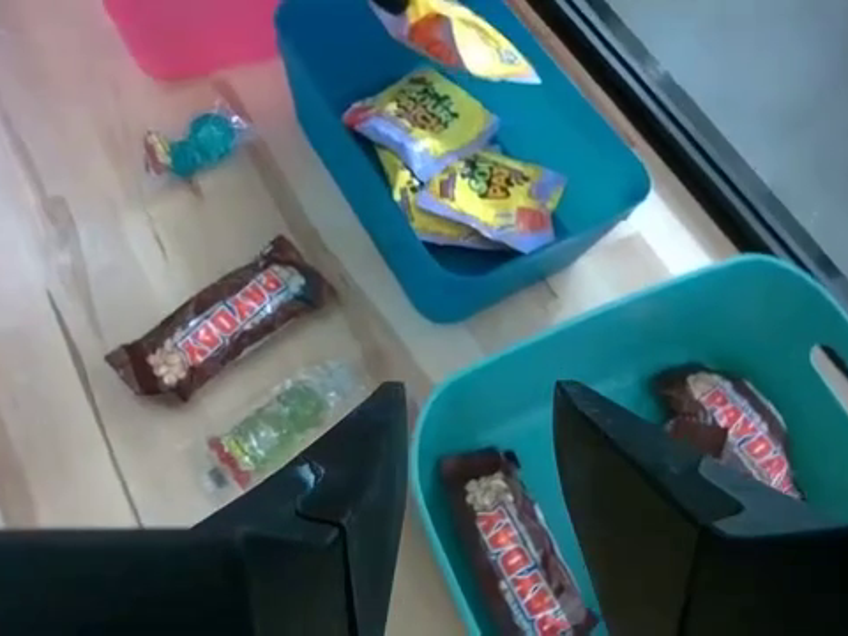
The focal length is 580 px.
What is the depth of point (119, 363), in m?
0.253
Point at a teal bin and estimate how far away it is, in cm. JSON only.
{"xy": [739, 317], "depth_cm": 27.6}
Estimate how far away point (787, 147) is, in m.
1.652
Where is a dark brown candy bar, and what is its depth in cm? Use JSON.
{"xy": [527, 585], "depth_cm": 23.4}
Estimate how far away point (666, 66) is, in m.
1.708
